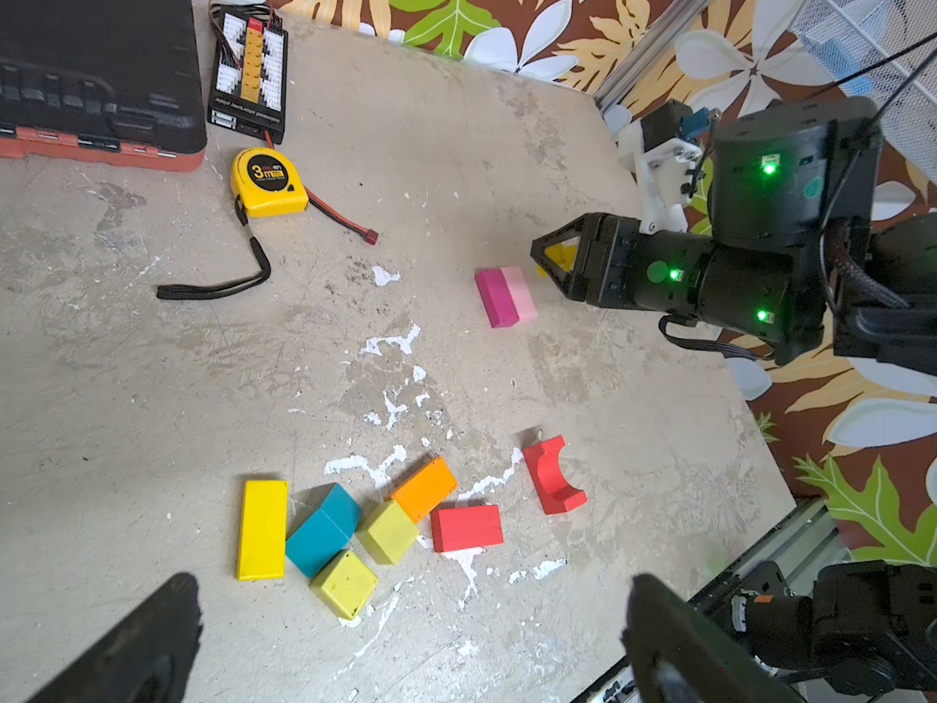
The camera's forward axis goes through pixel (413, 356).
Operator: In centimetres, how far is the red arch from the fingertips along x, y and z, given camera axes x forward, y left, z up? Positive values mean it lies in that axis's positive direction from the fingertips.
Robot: [32.3, -13.5, -5.7]
